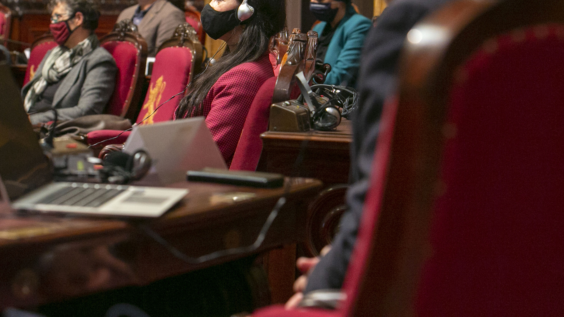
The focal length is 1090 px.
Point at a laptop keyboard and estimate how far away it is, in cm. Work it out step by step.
Position in the image: (83, 194)
Endpoints: (35, 202), (126, 190)
Size in the image = sqrt((126 - 35)**2 + (202 - 190)**2) = 92 px
Physical size ~ 14.6 cm
Depth = focal length * physical size / size in the image = 1090 * 14.6 / 92 = 173.0 cm
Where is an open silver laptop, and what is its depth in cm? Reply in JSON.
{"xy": [31, 161], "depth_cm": 183.1}
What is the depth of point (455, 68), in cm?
128.4
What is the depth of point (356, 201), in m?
1.529
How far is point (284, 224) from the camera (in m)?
1.920
